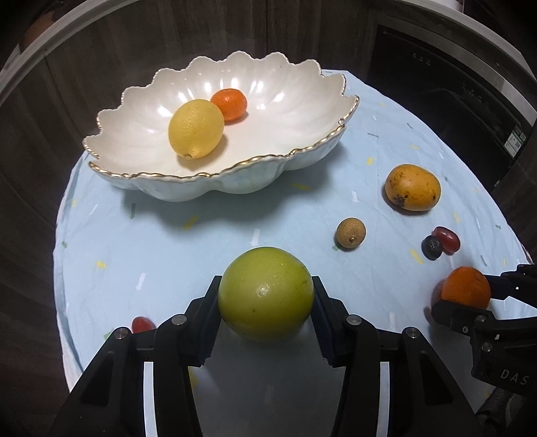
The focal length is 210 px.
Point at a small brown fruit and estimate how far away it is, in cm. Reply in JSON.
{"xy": [351, 229], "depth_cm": 13.7}
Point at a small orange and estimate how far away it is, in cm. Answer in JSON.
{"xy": [232, 102], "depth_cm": 20.0}
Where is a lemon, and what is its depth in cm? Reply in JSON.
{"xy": [196, 125], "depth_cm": 15.4}
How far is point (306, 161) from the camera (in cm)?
14.2
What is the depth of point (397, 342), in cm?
6.0
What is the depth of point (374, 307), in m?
0.123
